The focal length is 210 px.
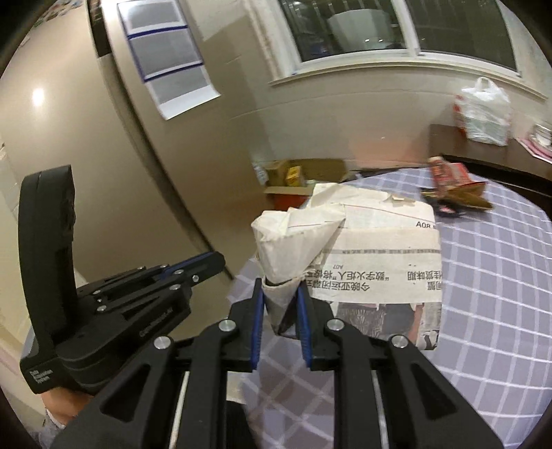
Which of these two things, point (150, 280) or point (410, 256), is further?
point (150, 280)

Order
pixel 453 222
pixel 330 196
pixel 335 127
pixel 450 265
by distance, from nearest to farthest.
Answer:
pixel 330 196
pixel 450 265
pixel 453 222
pixel 335 127

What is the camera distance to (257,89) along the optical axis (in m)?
1.10

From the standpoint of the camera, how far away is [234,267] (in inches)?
39.95

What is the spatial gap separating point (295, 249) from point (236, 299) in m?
0.19

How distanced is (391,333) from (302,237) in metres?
0.08

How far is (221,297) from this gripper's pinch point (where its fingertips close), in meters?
0.93

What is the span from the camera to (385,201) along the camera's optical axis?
0.14 m

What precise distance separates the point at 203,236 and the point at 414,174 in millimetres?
802

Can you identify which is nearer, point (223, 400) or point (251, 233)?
point (223, 400)

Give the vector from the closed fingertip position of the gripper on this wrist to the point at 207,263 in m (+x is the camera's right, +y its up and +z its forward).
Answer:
(-0.057, 0.011, 0.033)

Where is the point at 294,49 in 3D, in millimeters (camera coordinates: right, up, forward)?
(101, 1068, 907)

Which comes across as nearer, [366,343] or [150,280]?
[366,343]

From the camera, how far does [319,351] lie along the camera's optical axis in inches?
2.62

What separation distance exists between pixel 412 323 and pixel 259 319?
0.09 m

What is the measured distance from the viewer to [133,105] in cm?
48.6

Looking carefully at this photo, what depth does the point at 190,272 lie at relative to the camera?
14.5 cm

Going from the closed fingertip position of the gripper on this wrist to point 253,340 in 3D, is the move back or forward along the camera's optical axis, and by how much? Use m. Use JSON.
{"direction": "back", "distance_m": 0.055}

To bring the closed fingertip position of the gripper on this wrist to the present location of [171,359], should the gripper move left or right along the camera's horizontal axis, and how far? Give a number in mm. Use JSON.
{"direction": "left", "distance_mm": 38}

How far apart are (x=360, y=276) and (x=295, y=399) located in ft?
0.46

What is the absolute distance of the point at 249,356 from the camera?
0.213 feet

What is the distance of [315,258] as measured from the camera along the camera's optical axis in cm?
12.7

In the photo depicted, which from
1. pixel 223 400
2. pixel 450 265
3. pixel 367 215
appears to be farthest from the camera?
pixel 450 265

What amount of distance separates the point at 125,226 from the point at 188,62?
684mm

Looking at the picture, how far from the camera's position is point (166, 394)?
0.05 m

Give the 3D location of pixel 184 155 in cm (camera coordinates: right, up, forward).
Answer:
(-34.7, 28.2, 70.0)

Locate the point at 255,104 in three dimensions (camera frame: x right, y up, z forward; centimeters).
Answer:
(-14.1, 81.5, 119.1)
